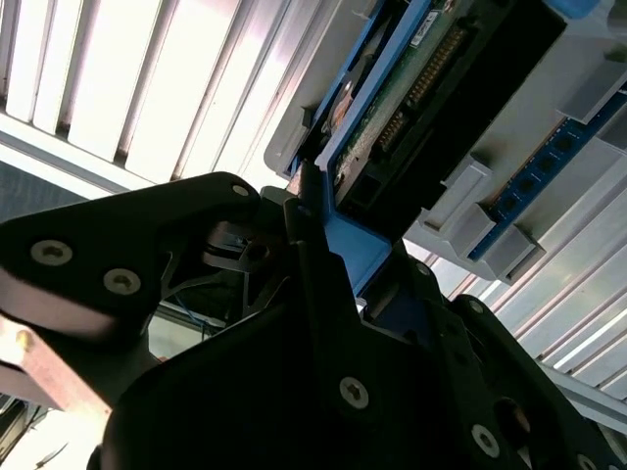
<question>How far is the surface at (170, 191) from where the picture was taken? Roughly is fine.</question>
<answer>approx. 4 inches</answer>
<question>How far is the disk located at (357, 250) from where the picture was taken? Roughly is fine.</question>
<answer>approx. 5 inches</answer>
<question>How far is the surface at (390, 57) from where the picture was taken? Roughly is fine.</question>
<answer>approx. 5 inches</answer>
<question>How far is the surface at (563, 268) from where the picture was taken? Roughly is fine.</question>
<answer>approx. 12 inches</answer>
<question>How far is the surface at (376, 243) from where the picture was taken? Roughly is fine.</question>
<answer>approx. 4 inches</answer>
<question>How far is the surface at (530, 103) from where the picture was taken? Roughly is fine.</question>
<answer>approx. 9 inches</answer>
